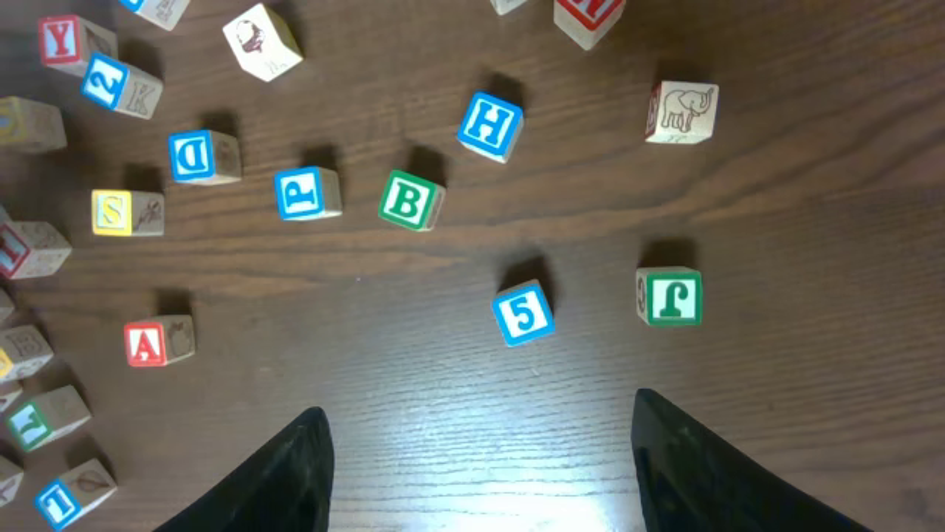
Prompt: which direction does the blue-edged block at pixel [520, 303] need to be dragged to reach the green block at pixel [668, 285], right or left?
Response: right

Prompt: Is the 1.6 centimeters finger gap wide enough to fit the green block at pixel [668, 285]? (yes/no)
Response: No

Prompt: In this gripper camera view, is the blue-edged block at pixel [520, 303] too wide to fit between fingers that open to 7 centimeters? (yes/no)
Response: No

